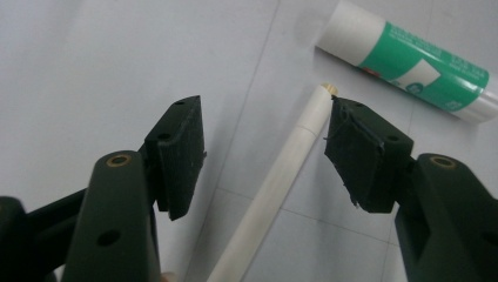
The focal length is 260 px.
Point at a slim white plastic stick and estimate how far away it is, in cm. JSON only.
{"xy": [248, 237], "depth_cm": 12.0}
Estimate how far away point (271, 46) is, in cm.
14.6
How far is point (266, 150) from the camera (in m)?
0.135
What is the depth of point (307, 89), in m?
0.143
